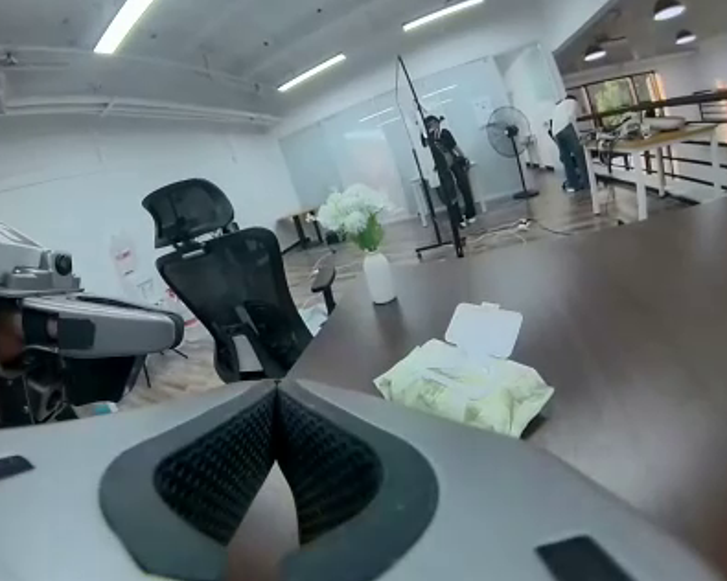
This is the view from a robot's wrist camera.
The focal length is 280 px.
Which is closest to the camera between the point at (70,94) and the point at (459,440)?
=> The point at (459,440).
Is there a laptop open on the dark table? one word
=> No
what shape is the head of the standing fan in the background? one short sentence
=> The fan head is round.
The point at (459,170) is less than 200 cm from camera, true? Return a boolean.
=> False
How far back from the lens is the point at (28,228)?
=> Estimated at 133.0 cm.
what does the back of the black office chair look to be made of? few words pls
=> Black mesh fabric
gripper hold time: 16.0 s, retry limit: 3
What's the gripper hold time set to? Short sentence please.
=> The gripper hold time is 16.0 s.
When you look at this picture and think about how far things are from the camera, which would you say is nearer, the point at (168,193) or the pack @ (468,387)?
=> Should be the pack @ (468,387).
